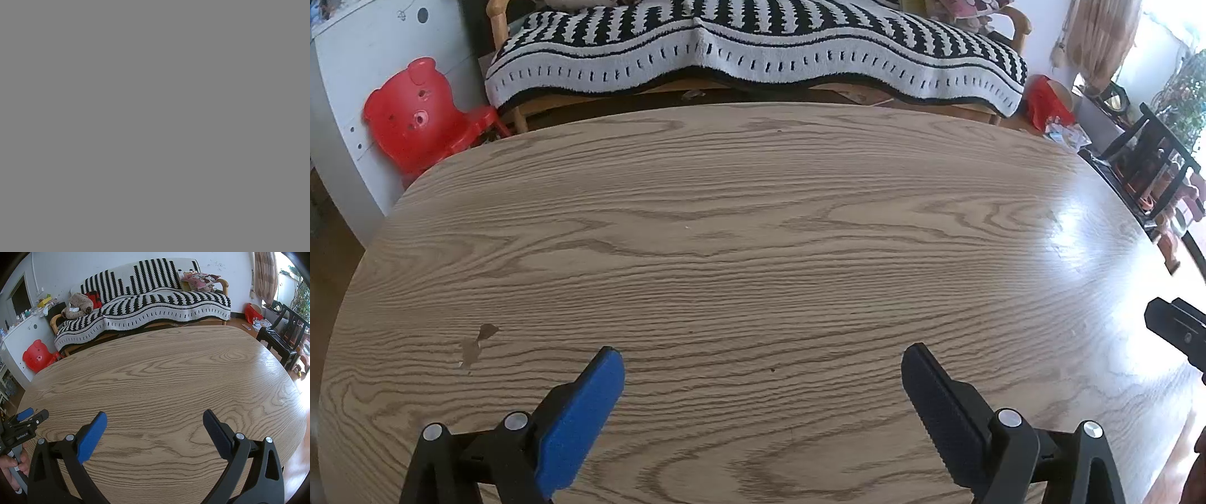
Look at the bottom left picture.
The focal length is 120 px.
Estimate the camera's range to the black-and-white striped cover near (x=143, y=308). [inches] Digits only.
29.7
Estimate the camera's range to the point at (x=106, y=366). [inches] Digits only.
13.1
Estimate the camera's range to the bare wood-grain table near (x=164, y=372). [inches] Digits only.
11.0
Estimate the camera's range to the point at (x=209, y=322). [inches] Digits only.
33.3
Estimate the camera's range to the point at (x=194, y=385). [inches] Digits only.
9.6
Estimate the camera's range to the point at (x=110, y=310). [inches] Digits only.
30.4
